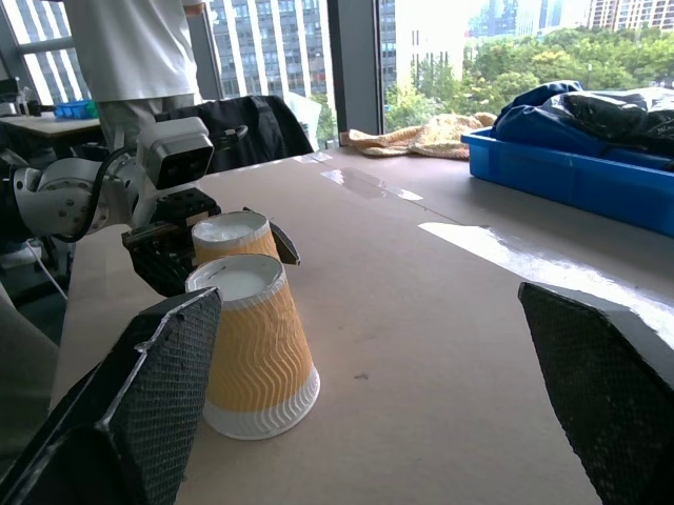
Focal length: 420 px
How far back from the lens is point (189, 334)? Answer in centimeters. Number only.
8.2
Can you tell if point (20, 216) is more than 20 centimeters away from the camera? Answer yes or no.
yes
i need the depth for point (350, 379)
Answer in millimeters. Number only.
262
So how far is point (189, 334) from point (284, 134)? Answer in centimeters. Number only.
112.6
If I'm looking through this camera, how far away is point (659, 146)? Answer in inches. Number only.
16.1
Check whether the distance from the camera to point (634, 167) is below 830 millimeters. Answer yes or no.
yes
